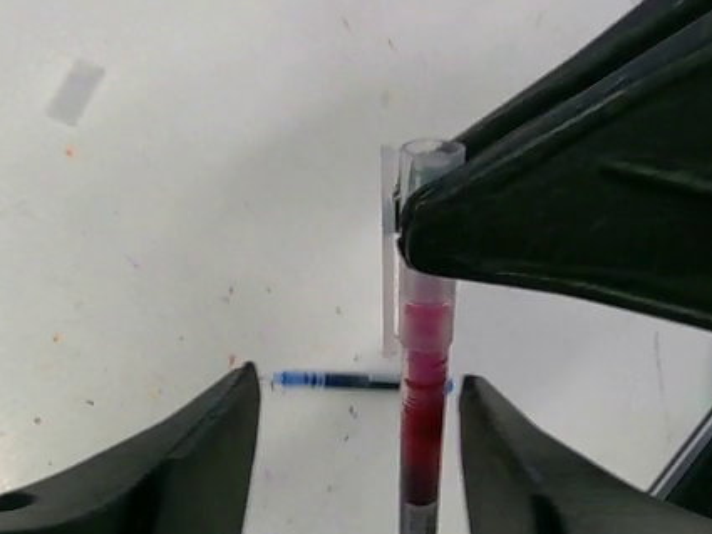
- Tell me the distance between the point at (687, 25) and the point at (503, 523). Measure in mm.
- 90 millimetres
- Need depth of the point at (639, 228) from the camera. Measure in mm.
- 112 millimetres
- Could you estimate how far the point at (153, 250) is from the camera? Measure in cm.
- 38.4 centimetres
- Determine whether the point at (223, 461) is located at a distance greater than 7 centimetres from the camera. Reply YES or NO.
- YES
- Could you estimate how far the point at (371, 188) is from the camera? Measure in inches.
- 17.7 inches
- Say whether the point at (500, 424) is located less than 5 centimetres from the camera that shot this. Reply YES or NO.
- NO
